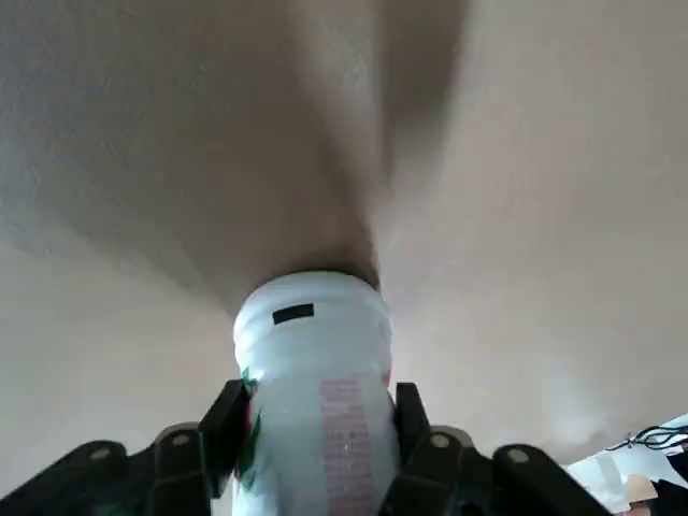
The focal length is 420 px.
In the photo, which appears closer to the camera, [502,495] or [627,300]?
[502,495]

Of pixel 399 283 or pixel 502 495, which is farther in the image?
pixel 399 283

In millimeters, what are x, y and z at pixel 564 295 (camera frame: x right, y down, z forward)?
(107, 15, 203)

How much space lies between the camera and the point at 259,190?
4.67 inches

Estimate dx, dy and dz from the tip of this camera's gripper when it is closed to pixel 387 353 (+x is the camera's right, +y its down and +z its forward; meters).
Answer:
(0.023, -0.019, -0.007)

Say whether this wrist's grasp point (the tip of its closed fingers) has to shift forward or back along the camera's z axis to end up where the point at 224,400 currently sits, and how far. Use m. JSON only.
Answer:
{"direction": "back", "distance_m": 0.027}

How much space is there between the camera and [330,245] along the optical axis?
14.4 cm

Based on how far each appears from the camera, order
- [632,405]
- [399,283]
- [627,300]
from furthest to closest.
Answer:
[632,405] → [627,300] → [399,283]

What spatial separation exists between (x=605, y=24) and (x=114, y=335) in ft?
0.632

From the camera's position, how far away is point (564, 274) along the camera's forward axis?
18.5cm

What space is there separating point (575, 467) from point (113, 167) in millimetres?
1074

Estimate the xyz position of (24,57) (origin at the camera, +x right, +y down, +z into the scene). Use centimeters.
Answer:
(-6.2, -4.0, 8.1)

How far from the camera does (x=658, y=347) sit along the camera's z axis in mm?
296

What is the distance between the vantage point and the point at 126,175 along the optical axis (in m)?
0.107

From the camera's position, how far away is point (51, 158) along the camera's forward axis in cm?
10.0

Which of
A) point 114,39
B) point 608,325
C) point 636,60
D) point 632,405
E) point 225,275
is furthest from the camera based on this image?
point 632,405

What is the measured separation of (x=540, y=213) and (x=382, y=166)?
0.215 feet

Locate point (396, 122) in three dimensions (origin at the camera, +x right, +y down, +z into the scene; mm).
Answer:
(13, -36, 106)

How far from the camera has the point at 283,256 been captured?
0.145 meters

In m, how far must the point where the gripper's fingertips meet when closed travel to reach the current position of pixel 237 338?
0.040

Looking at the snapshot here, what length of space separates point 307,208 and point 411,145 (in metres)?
0.036

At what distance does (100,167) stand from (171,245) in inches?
1.35

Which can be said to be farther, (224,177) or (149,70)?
(224,177)

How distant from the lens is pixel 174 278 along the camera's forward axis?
0.147m

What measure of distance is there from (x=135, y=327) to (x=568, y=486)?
15.7cm

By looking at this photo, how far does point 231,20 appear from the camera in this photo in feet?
0.265

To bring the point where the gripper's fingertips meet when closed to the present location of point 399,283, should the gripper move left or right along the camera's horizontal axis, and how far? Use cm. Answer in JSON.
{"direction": "right", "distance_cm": 3.0}
